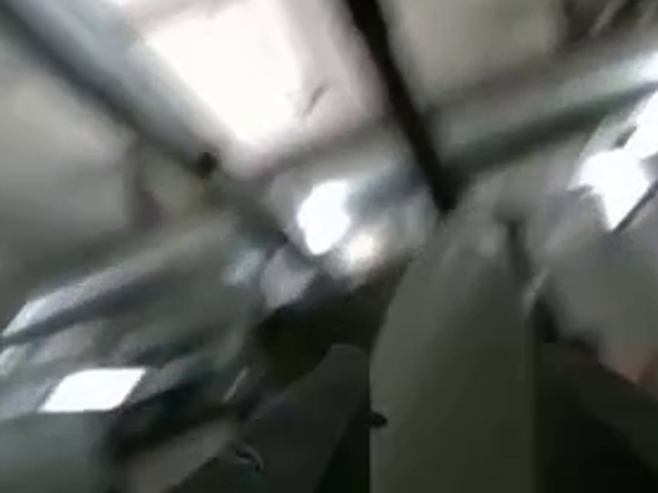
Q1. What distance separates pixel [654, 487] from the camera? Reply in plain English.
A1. 7.1 centimeters.

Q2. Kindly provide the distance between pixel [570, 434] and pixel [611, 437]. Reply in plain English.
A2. Close to 1.4 centimeters.

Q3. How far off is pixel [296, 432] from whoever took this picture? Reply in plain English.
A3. Close to 7.6 centimeters.

